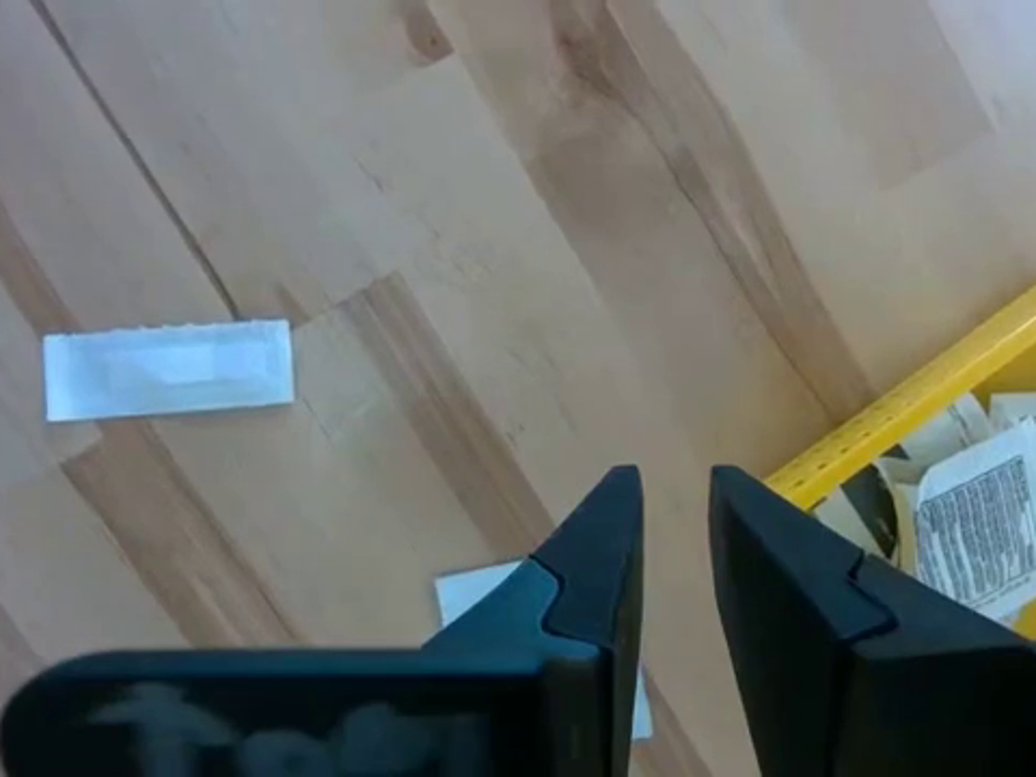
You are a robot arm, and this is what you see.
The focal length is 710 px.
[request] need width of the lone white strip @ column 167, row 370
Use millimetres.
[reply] Something like 23 mm.
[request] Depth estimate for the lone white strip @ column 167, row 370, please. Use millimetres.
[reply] 183 mm, roughly.
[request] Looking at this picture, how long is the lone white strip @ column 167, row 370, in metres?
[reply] around 0.063 m
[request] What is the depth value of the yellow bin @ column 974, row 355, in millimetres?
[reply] About 161 mm from the camera.
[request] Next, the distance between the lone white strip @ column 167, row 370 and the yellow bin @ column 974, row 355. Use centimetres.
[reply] 20.2 cm
